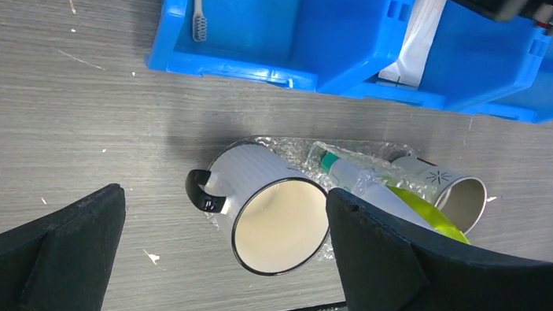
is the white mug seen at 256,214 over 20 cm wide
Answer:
nope
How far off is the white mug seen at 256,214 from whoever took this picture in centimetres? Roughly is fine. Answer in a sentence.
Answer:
It's about 36 cm away.
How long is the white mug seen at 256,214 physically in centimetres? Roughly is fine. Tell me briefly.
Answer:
Roughly 12 cm at its longest.
